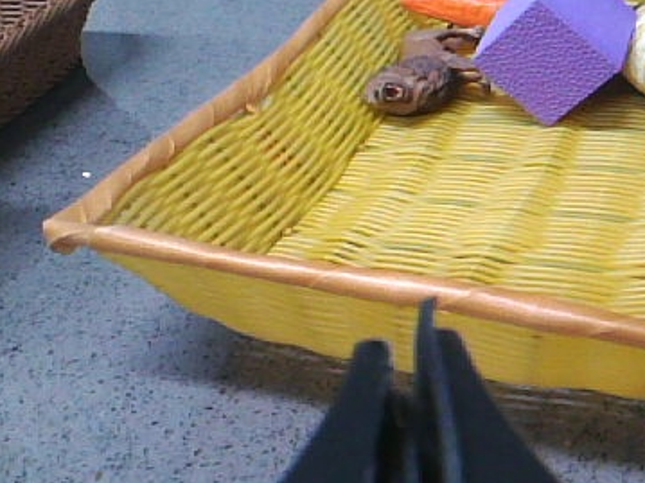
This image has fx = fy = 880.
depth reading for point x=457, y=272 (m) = 0.391
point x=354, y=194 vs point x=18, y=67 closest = point x=354, y=194
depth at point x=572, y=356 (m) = 0.284
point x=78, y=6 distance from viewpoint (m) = 0.601
